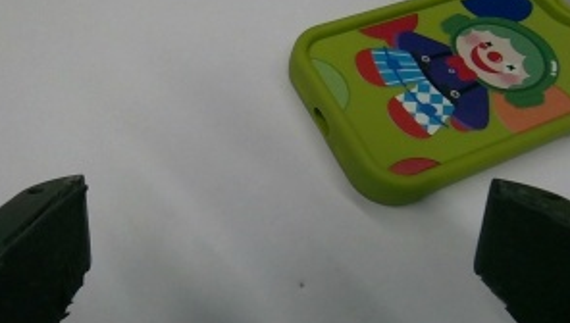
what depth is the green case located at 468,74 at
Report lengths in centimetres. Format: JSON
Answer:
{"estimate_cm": 16.3}
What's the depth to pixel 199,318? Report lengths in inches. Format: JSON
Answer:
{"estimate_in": 4.7}
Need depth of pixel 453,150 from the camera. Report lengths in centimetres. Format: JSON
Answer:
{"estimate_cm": 14.6}
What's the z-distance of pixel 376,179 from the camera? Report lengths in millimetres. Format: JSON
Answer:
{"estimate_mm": 137}
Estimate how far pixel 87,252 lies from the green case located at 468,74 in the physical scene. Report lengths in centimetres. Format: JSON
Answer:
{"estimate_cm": 14.5}
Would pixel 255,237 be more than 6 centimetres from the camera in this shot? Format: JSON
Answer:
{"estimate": true}
